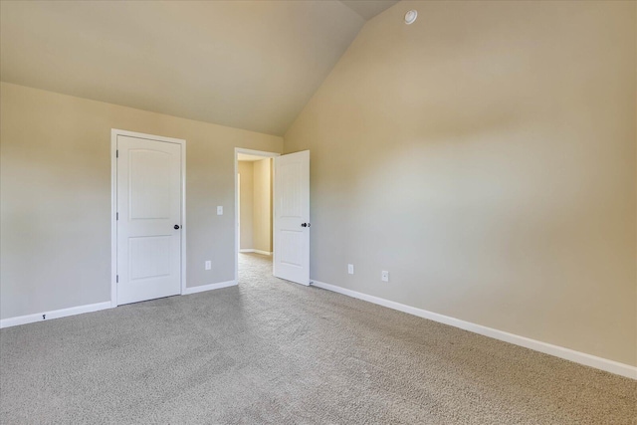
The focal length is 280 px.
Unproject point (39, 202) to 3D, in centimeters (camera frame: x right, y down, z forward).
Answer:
(-295, -11, 292)

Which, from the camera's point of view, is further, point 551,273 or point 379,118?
point 379,118

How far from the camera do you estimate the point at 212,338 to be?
2.53 meters

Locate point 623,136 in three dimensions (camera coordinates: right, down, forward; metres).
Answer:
(2.16, -0.54, 1.96)

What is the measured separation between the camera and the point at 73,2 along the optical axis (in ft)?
7.71

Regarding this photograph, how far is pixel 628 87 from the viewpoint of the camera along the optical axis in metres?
1.94

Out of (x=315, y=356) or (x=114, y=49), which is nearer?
(x=315, y=356)

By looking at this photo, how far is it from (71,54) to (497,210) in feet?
14.3

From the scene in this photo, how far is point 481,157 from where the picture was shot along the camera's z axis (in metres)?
2.60

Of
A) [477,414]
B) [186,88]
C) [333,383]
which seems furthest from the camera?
[186,88]

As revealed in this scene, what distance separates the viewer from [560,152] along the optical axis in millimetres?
2197

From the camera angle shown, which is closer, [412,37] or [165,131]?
[412,37]

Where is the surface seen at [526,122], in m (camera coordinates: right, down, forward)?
(1.77, -0.76, 2.35)

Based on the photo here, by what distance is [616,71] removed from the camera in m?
1.98

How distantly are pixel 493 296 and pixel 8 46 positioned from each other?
4.99 metres

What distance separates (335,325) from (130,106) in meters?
3.58

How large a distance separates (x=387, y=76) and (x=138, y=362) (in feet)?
12.4

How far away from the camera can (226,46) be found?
312 centimetres

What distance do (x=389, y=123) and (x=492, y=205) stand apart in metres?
1.47

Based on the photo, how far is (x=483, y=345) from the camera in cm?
240

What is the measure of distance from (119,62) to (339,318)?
3.61 m

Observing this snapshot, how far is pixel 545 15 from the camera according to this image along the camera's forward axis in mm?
2234

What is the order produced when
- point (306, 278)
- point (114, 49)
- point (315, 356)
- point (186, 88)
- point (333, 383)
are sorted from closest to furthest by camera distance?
point (333, 383), point (315, 356), point (114, 49), point (186, 88), point (306, 278)
